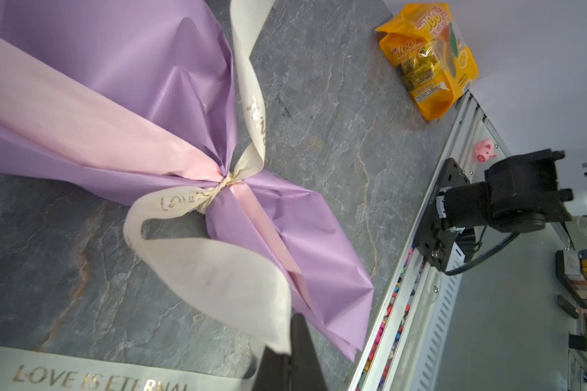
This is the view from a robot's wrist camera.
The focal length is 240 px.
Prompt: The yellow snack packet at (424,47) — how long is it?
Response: 18.6cm.

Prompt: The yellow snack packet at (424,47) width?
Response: 13.1cm.

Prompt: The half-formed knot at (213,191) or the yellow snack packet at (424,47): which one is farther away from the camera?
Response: The yellow snack packet.

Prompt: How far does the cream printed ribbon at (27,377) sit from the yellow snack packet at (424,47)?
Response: 56.3cm.

